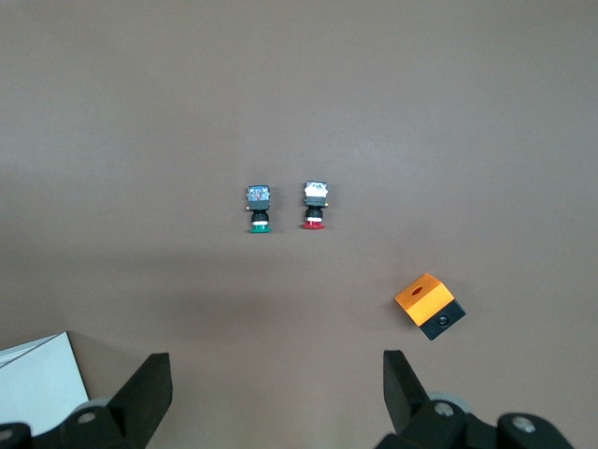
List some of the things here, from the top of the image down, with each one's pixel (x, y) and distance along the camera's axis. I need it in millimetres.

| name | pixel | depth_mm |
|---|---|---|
| orange and black box | [427, 300] | 557 |
| white paper box | [41, 383] | 566 |

